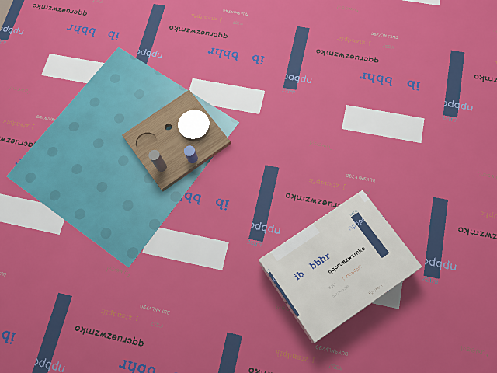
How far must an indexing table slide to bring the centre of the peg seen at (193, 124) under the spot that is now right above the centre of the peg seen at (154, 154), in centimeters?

9.1 cm.

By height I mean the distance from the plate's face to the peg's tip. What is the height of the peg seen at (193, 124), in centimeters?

1.2 cm.

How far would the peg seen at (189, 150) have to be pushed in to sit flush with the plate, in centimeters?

3.4 cm.

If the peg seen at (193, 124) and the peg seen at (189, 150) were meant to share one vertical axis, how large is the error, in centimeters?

5.8 cm.

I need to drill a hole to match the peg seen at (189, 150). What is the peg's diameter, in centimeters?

1.8 cm.

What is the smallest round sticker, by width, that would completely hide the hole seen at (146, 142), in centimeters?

3.8 cm.

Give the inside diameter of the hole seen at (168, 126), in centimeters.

1.3 cm.

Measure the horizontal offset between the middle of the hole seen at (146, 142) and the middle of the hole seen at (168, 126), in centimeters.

4.7 cm.

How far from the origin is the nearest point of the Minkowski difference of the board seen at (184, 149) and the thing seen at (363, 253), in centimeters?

19.9 cm.

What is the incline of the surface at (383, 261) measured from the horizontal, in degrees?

0 deg.

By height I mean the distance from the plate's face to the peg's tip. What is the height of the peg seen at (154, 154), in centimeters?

5.6 cm.

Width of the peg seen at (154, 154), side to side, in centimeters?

1.8 cm.

